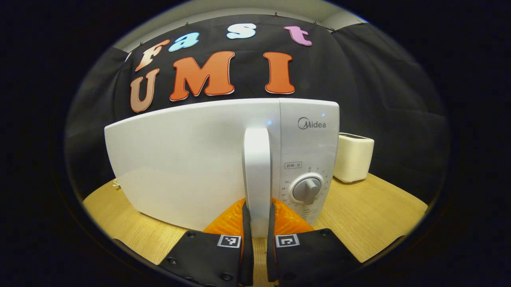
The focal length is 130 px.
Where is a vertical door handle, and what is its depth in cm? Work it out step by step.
Pixel: (256, 167)
Edge pixels: (244, 182), (270, 181)
Size in pixels = √((270 − 244)² + (182 − 181)²) = 26 px
True size ≈ 2.1 cm
Distance from the camera = focal length × true size ÷ size in pixels = 130 × 2.1 ÷ 26 = 10.5 cm
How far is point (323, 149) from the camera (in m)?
0.126
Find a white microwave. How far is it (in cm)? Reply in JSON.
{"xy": [187, 159], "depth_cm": 12.5}
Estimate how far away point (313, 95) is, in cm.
54.7
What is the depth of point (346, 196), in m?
0.268
